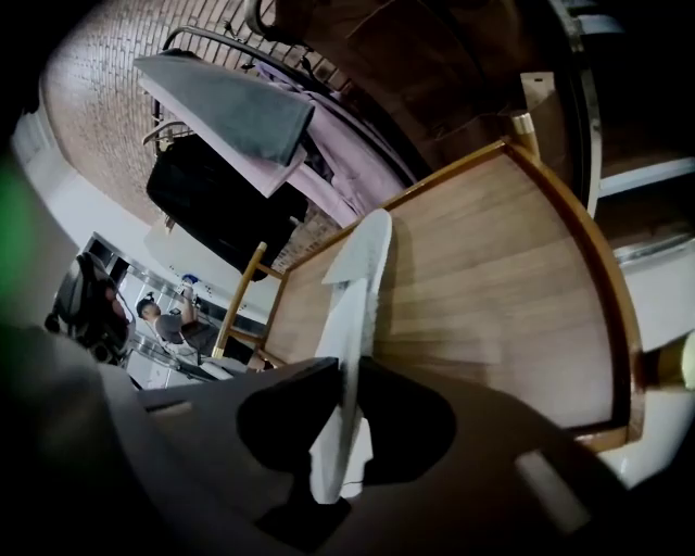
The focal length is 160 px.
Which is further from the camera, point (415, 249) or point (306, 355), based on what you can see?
point (306, 355)

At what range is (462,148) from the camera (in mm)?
184

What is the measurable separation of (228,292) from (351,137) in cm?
162.5

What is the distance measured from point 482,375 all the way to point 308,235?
0.830 meters

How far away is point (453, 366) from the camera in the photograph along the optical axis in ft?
0.336

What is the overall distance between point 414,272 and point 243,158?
0.358 metres

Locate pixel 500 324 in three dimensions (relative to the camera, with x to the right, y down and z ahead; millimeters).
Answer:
(105, 32, 89)

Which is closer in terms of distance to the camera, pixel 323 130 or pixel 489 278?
pixel 489 278

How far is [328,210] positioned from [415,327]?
0.382 meters

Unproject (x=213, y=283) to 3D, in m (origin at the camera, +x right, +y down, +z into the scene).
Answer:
(-1.250, 0.054, 1.250)

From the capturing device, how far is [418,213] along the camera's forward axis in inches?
7.46

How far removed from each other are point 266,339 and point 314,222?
0.547 meters

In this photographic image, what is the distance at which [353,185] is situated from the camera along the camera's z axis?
1.134 feet

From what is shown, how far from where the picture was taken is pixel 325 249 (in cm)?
36.1

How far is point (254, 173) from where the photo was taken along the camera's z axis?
0.877 ft

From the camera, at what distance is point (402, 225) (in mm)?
202

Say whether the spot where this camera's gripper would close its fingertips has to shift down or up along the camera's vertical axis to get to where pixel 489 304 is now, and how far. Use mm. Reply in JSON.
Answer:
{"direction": "up", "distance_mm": 33}

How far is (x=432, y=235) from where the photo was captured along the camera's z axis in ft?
0.532

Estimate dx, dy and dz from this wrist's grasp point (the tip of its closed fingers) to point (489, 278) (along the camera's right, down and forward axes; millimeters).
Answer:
(116, -53, 0)

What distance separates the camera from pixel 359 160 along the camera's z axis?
0.292m

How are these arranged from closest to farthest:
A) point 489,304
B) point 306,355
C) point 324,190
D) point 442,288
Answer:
point 489,304
point 442,288
point 306,355
point 324,190

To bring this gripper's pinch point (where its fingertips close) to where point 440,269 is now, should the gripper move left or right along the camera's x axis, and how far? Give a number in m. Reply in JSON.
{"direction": "right", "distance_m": 0.091}

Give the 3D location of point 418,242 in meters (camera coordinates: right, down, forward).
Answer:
(0.077, -0.040, 0.173)

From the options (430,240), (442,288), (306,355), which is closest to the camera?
(442,288)

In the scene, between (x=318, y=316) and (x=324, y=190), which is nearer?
(x=318, y=316)

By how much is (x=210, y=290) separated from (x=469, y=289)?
1.993 meters

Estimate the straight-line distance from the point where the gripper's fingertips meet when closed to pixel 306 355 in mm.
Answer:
185
